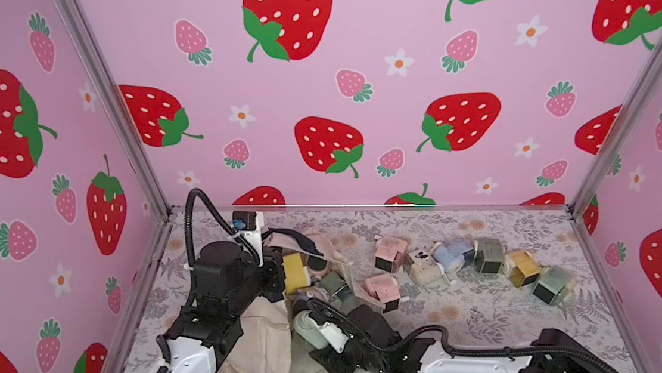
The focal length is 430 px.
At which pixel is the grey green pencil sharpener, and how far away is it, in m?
(490, 253), 1.062 m
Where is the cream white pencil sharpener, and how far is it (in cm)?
(425, 269), 105.4 cm
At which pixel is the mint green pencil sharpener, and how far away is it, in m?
(555, 286), 1.006 m
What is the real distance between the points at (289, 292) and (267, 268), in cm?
23.7
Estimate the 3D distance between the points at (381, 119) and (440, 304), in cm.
47.2
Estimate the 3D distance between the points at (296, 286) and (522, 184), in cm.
70.5
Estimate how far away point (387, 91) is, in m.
1.004
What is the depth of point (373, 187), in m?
1.216
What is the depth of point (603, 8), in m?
0.854
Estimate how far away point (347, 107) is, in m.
1.034
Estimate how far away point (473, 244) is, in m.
1.098
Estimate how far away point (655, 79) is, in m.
0.943
